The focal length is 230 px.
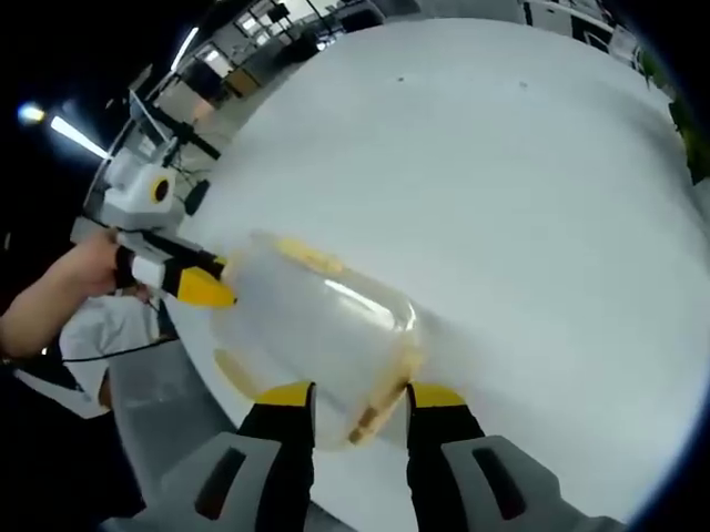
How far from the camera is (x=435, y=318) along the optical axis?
180 mm

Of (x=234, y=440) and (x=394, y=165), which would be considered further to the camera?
(x=394, y=165)

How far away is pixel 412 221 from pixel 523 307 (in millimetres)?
127

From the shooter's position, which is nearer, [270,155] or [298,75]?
[270,155]

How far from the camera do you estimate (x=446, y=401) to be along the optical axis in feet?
0.269

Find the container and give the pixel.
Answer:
(316, 333)

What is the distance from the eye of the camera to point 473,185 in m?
0.198

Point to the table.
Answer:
[533,177]

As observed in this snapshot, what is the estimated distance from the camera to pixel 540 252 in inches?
6.09

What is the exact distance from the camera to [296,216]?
0.931 feet

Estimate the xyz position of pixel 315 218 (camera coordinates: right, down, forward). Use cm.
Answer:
(-5.1, -6.4, 26.8)

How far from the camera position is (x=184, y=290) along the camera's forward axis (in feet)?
0.475

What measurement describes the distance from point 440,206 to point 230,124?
3.899 metres

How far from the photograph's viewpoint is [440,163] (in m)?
0.220

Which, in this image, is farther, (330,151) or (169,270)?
(330,151)

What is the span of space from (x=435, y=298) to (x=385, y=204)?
10.9cm

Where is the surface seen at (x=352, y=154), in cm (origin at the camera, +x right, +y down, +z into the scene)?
(-0.9, -15.5, 27.9)

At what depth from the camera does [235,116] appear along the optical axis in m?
2.730

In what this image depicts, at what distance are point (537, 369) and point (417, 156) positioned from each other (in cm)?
24.1
